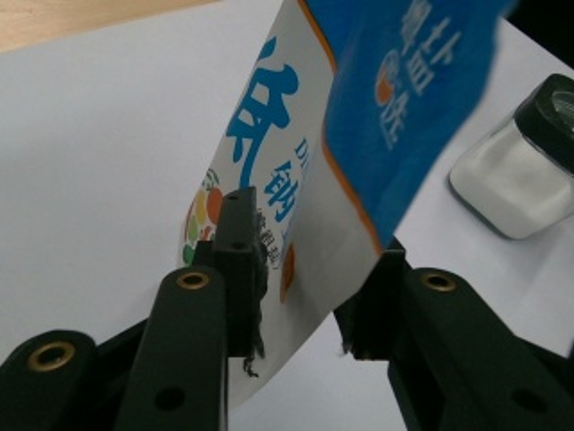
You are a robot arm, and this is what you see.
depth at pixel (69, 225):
18.7 cm
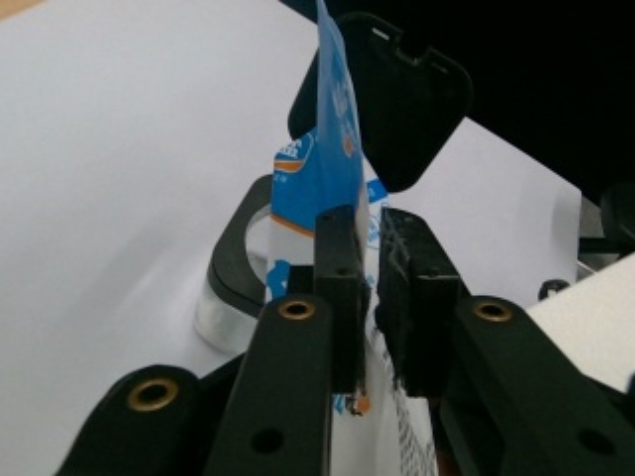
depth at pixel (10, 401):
20.3 cm
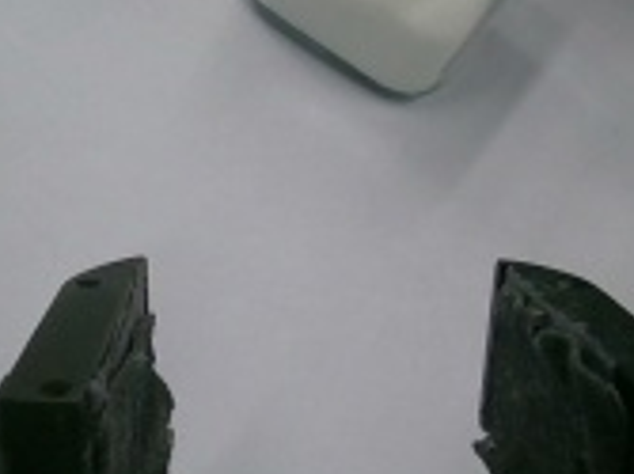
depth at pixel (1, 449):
6.9 cm
